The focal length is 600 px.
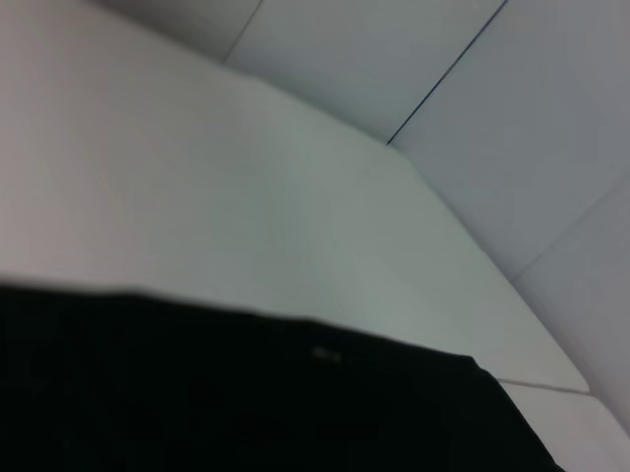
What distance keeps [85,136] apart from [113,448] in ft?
0.96

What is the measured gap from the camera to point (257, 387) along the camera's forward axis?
388 millimetres

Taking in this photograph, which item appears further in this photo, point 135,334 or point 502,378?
point 502,378

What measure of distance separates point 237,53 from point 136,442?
76.0 cm

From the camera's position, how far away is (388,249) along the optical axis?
2.438 feet

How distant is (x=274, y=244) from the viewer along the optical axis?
1.838ft

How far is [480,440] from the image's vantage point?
51.6cm

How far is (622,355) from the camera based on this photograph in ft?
2.88

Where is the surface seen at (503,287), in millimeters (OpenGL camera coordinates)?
(310, -76, -956)

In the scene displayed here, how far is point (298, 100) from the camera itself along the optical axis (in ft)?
3.22

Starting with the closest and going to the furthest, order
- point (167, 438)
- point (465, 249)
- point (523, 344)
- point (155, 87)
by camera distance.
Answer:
point (167, 438)
point (155, 87)
point (523, 344)
point (465, 249)

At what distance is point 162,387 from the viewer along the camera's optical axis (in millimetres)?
333

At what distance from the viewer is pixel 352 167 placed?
89.9 cm

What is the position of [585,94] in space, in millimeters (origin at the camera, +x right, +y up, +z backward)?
(446, 234, -976)

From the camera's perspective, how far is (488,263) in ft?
3.29

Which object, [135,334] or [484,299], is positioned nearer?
[135,334]

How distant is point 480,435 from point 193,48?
0.67 m

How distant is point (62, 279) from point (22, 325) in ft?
0.19

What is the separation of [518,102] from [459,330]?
1.731 ft

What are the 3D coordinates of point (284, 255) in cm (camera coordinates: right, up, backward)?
(-2.2, -1.4, -55.8)

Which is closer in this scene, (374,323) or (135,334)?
(135,334)

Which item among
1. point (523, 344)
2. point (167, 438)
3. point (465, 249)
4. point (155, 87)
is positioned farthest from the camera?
point (465, 249)

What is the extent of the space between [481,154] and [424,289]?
450mm
